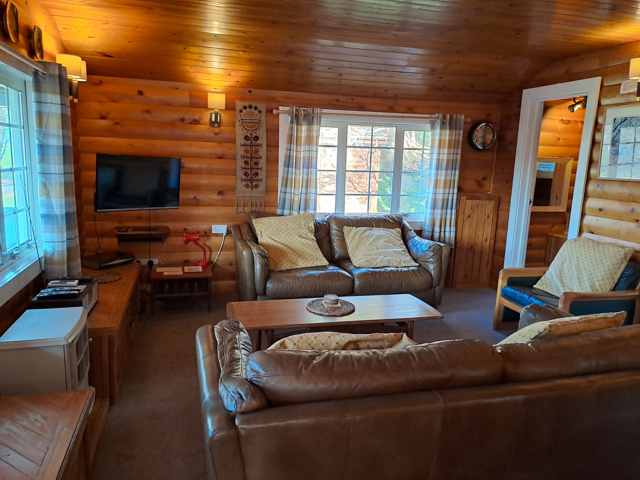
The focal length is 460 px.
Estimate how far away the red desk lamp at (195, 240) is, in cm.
439.9
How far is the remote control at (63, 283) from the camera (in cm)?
301.1
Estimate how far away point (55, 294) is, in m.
2.68
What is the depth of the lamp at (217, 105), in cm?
416.0
